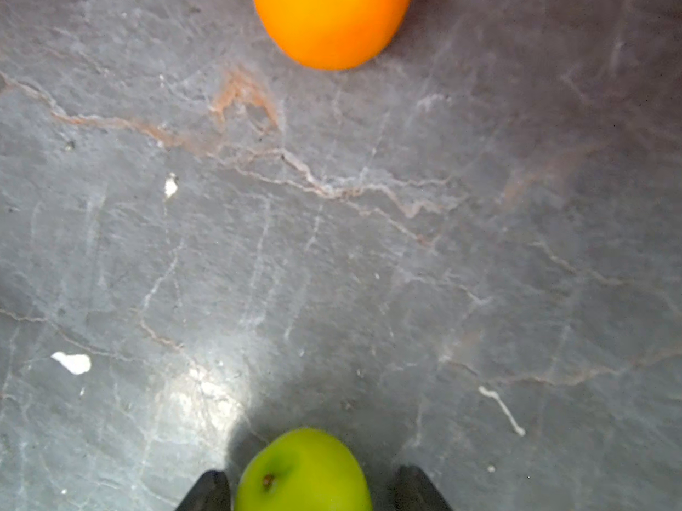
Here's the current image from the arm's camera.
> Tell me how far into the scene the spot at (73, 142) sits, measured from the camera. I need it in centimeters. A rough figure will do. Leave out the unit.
10
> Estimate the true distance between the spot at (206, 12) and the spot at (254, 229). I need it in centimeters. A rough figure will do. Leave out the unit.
5
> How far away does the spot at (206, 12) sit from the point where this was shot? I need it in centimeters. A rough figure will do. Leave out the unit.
10
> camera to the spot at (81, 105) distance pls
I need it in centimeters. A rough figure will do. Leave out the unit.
10
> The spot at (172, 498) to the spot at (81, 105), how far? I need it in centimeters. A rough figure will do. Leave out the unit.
10
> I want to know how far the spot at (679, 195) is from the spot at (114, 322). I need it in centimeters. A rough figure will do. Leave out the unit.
14
